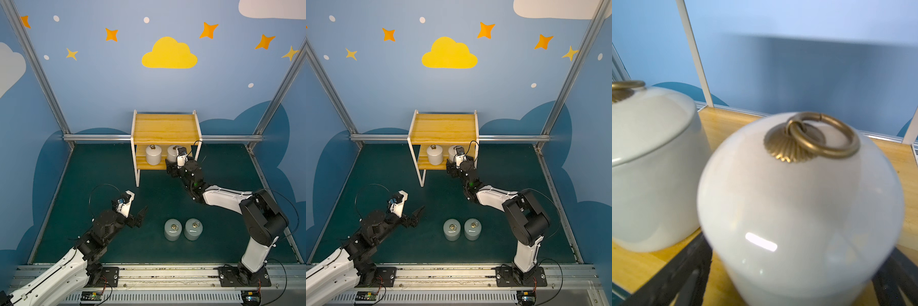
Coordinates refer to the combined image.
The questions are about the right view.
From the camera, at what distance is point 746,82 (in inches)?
16.69

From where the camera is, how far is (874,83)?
30.2 centimetres

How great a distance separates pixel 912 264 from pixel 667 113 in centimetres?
14.0

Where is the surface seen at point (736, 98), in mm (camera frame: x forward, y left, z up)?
(462, 72, 136)

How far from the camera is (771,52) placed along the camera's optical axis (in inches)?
14.05

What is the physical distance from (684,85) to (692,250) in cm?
51.8

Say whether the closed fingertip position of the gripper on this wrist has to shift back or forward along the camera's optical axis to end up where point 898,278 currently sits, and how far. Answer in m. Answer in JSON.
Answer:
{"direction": "back", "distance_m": 0.031}

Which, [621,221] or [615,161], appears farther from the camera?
[621,221]

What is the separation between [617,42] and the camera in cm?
52.9

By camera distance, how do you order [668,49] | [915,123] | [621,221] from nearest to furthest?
[621,221]
[915,123]
[668,49]

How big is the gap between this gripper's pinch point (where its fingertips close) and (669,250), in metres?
0.09

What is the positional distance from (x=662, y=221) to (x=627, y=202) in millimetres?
24

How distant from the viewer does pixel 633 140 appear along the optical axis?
95mm

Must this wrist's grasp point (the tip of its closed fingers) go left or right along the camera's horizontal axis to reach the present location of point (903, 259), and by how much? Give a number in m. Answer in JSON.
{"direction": "right", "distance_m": 0.047}

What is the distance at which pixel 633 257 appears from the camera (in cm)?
13.6

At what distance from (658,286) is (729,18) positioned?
419 mm

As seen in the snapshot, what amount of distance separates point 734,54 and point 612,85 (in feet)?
1.12

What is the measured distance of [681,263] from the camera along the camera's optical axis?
84 millimetres

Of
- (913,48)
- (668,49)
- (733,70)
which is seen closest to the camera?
(913,48)

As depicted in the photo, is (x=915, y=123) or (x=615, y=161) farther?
(x=915, y=123)

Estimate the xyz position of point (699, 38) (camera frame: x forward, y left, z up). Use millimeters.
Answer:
(410, 151, 251)

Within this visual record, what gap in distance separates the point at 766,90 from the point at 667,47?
285mm

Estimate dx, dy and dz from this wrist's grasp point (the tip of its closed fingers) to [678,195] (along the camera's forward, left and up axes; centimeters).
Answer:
(1.9, 6.5, 2.2)

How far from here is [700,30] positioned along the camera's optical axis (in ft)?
1.31

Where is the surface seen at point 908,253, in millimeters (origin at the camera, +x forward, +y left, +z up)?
(113, -101, -66)

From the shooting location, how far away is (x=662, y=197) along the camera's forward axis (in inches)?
4.33

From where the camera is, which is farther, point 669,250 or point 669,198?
point 669,250
